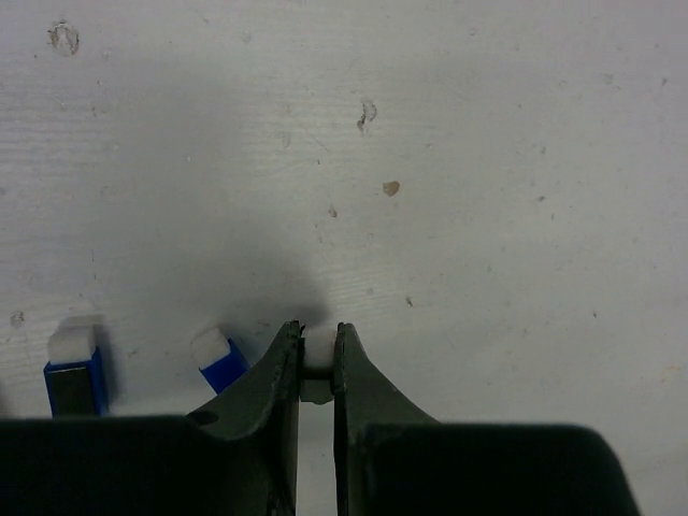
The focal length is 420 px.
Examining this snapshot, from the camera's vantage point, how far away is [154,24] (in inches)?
4.65

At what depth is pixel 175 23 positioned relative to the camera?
12.0cm

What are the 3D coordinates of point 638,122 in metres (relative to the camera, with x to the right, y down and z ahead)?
(0.129, -0.063, 0.186)

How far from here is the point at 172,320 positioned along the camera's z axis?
0.466ft

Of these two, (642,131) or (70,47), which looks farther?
(642,131)

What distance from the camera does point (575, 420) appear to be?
22.8 centimetres

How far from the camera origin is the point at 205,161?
13.2cm

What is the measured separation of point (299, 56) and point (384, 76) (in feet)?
0.098

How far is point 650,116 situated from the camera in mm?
188

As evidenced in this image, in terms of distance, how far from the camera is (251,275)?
14.7cm

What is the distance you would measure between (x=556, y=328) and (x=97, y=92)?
0.209m

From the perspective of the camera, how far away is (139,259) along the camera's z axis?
0.133m

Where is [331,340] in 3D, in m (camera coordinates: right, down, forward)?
(-0.006, 0.025, 0.134)

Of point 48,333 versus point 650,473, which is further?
point 650,473

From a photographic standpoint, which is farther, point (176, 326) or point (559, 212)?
point (559, 212)

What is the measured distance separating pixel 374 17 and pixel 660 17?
13.0 cm

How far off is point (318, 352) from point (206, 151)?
0.236ft

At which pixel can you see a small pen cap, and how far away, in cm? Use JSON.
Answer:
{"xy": [317, 347], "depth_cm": 13.0}
